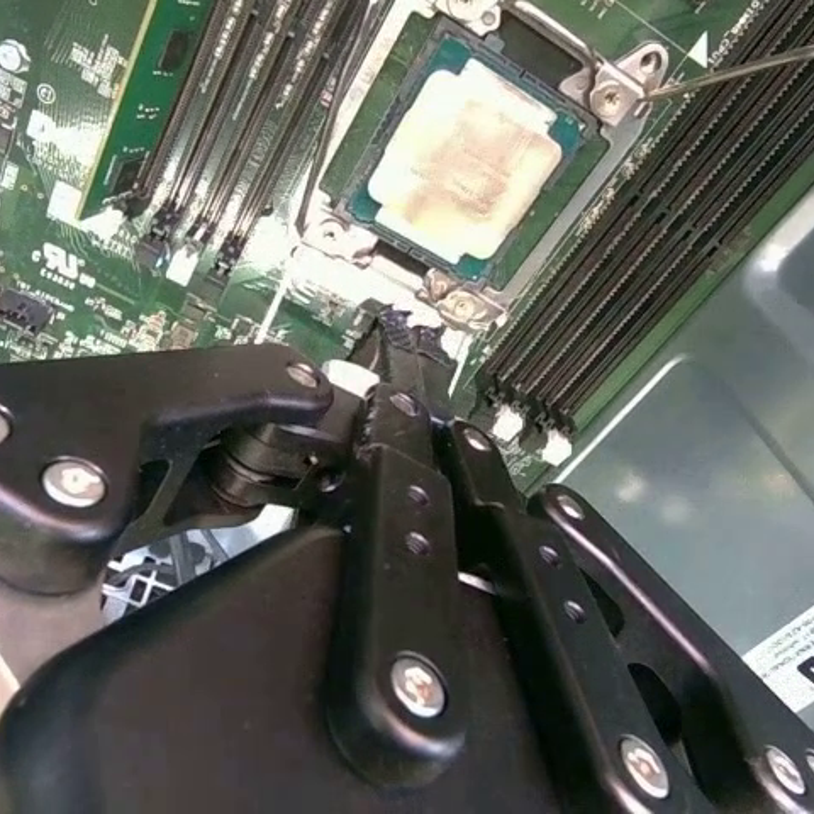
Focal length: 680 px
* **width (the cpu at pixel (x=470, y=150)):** 0.044 metres
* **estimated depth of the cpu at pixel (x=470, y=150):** 0.182 metres
